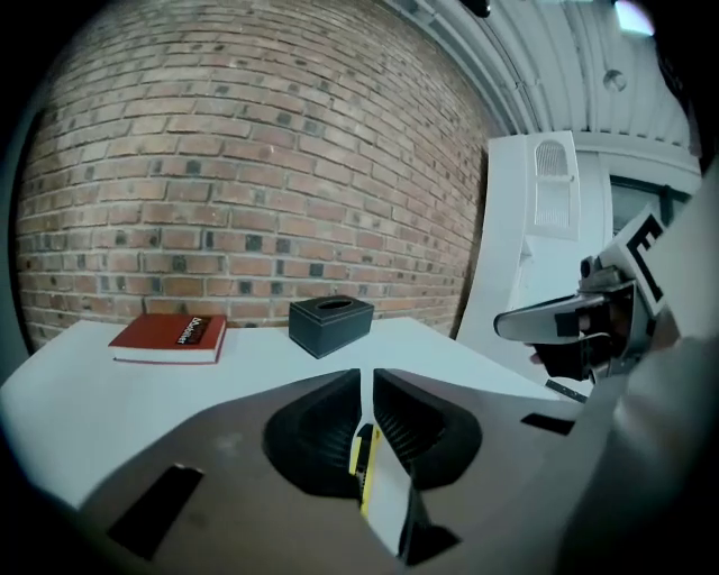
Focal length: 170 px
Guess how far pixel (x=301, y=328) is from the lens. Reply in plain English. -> Roughly 365mm from the viewpoint.
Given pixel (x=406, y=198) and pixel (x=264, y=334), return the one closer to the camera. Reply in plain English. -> The nearer one is pixel (x=264, y=334).
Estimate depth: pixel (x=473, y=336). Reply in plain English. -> I'd say 904mm.
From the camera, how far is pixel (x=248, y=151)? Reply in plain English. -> 301mm, roughly.
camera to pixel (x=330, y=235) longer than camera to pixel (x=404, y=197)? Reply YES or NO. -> NO
